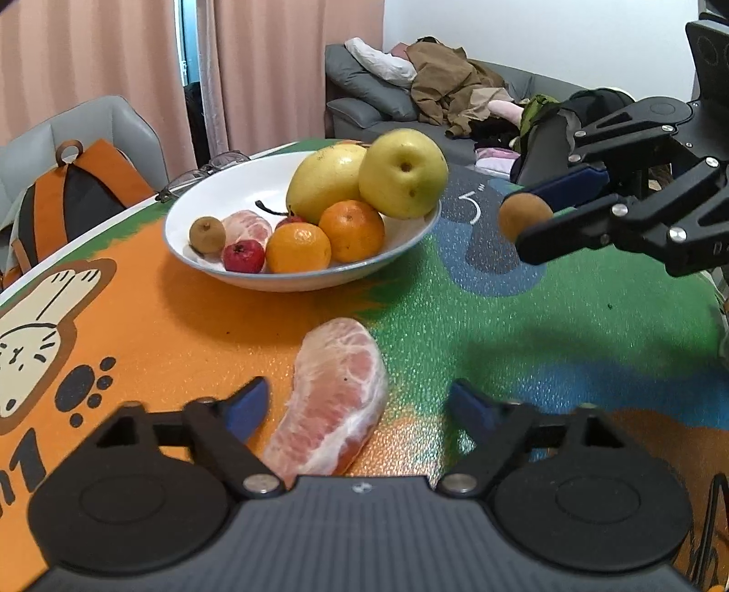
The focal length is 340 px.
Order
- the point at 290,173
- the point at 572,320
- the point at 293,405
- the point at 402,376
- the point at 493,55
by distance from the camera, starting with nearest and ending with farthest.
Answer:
the point at 293,405
the point at 402,376
the point at 572,320
the point at 290,173
the point at 493,55

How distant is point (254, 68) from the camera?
1.264 m

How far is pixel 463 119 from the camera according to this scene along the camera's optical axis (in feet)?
5.088

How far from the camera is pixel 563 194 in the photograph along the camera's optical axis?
5.29 inches

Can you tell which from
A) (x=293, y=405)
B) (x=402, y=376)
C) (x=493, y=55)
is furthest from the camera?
(x=493, y=55)

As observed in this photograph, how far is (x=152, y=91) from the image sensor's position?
97.1 cm

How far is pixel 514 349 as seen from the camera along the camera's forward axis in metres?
0.173

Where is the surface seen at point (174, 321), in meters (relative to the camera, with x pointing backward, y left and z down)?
(-0.184, 0.113, 0.014)

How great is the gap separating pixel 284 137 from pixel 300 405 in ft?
5.785

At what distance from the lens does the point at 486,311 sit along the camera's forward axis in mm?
196

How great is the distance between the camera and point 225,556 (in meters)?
0.035

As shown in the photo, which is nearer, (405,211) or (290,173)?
(405,211)

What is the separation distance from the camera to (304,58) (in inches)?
57.78

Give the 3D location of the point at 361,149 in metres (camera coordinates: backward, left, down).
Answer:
(-0.236, -0.001, -0.111)

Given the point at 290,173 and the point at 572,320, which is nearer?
the point at 572,320

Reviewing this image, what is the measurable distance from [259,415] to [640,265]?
1.117 feet

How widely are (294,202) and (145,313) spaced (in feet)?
0.418

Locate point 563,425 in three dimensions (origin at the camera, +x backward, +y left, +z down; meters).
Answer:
(-0.082, -0.060, 0.037)

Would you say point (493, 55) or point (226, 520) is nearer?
point (226, 520)

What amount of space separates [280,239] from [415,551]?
0.548 ft

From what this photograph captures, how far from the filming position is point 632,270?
0.236 meters

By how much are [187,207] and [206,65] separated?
4.483ft

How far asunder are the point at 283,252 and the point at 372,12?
95.23 inches
